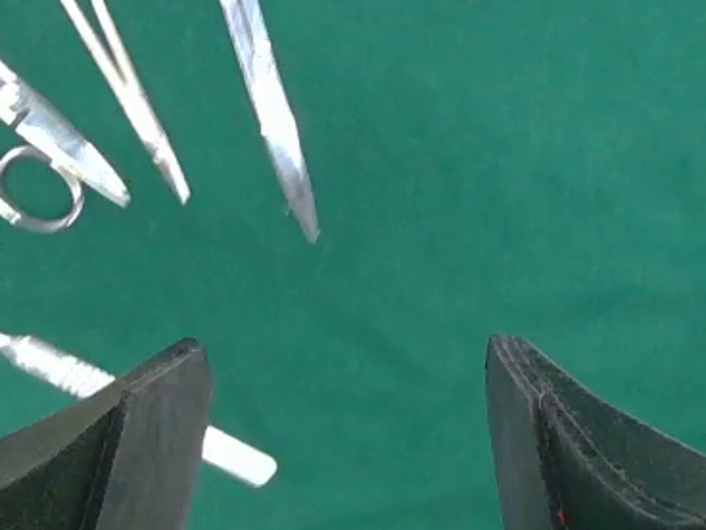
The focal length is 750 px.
The spot at pixel column 183, row 66 or the spot at pixel column 480, row 191, which one's closer? Format: JSON
Answer:
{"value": "spot at pixel column 183, row 66"}
Who's closer to the camera, the spot at pixel column 540, row 181 or the spot at pixel column 25, row 348? Format: JSON
Answer:
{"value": "spot at pixel column 25, row 348"}
Using depth, how far is the spot at pixel column 31, row 62 from the spot at pixel column 480, row 191 in cm? Format: JSON
Answer:
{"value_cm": 16.1}
